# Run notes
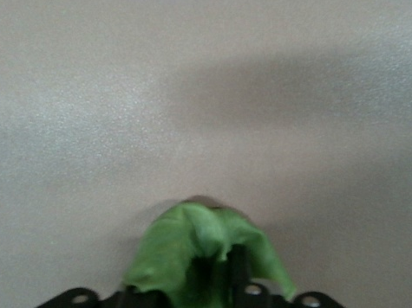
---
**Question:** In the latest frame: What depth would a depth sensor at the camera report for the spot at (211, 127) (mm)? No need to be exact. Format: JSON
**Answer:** {"value_mm": 152}

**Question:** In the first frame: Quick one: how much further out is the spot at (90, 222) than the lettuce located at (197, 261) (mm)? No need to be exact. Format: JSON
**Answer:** {"value_mm": 24}

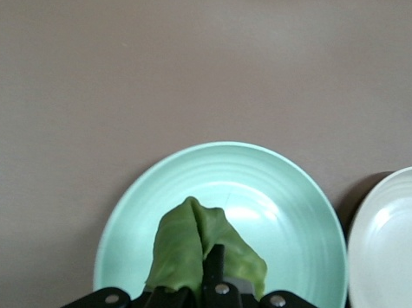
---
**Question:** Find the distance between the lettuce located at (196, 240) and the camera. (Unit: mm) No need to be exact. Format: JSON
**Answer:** {"value_mm": 140}

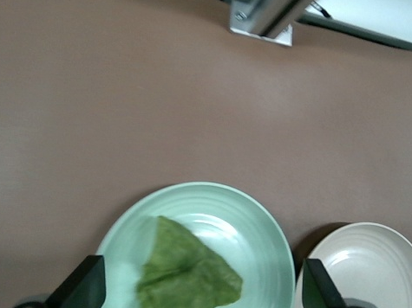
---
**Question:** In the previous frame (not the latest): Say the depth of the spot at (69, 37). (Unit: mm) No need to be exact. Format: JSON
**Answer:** {"value_mm": 287}

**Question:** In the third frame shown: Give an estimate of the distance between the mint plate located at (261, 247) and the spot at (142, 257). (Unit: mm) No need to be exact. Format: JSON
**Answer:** {"value_mm": 121}

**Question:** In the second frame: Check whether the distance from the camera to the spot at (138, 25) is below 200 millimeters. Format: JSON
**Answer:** {"value": false}

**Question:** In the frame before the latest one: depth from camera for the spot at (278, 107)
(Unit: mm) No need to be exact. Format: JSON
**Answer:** {"value_mm": 319}

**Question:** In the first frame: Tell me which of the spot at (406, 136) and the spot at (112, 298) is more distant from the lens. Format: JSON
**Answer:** {"value": "spot at (406, 136)"}

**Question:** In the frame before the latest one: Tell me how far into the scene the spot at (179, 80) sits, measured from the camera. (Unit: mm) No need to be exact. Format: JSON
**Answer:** {"value_mm": 302}

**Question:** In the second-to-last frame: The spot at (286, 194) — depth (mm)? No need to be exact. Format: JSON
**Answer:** {"value_mm": 290}

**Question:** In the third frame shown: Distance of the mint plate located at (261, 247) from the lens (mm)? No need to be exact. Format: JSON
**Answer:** {"value_mm": 352}

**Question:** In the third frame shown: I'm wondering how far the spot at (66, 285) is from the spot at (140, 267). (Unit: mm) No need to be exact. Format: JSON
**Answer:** {"value_mm": 206}

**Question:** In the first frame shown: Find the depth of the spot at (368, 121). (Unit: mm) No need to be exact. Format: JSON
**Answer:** {"value_mm": 147}

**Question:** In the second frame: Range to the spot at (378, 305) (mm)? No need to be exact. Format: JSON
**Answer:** {"value_mm": 299}

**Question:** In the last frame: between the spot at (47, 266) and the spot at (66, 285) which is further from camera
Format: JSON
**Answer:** {"value": "spot at (47, 266)"}

